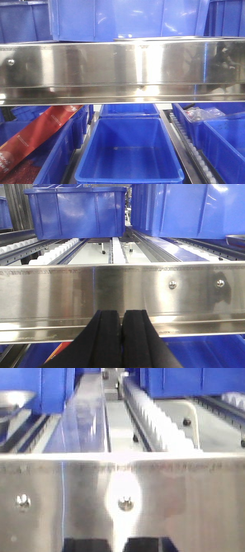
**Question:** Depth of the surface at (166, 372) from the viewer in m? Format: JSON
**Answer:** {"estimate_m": 0.673}

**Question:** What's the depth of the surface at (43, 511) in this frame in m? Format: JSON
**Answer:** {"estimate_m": 0.228}

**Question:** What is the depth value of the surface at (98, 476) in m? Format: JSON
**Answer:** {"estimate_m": 0.226}

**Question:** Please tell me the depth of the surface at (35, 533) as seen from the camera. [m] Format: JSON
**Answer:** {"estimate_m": 0.230}

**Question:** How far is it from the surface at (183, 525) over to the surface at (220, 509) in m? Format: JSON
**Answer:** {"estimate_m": 0.023}

